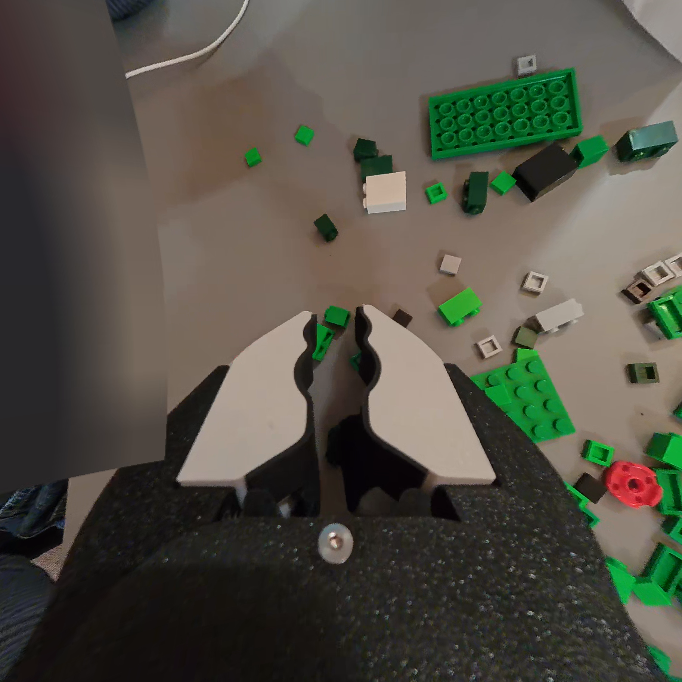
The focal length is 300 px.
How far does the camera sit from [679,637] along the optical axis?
0.359 ft

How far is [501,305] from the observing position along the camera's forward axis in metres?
0.137

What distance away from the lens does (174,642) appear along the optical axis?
1.60 inches

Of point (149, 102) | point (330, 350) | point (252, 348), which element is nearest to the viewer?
point (252, 348)

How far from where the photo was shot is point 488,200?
143 mm

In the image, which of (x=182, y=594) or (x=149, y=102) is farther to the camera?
(x=149, y=102)

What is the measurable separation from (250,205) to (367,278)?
0.272 feet

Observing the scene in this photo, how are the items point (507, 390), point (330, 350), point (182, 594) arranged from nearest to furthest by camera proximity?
1. point (182, 594)
2. point (507, 390)
3. point (330, 350)

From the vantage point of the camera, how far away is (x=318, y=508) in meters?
0.143

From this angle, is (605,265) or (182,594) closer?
(182,594)

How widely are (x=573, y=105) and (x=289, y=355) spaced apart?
0.170 meters

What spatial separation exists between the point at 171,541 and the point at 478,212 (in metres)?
0.160

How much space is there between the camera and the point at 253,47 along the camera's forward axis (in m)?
0.185

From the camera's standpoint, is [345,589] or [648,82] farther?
[648,82]

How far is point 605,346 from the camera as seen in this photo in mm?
126

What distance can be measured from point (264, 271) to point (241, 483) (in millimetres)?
124

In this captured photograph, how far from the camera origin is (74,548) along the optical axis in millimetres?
53

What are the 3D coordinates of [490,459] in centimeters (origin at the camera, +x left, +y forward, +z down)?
(-3.3, 6.8, 2.6)

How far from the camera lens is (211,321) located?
168 millimetres

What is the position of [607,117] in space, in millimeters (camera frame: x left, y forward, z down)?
(-121, 136, -102)

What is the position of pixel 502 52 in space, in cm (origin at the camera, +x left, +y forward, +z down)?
(-8.2, 15.0, -14.6)

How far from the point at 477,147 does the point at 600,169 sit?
5.4cm

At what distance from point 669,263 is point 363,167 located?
0.449 feet
